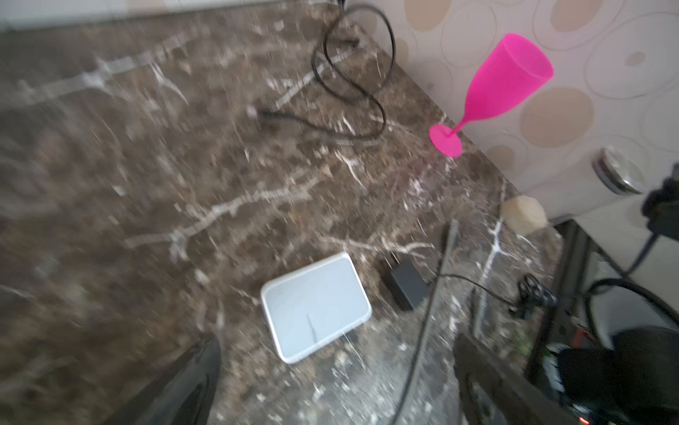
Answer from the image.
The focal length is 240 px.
Operator: What is the maximum extent of the small white rectangular box? Report lengths in cm.
Robot: 10.4
Operator: Compute the norm of the vector from the small white rectangular box seen at (315, 309) to the dark marble desk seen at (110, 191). Report lengths in cm.
Robot: 23.9
Operator: Estimate how far from the lens the small white rectangular box is. Report lengths in cm.
Robot: 24.0
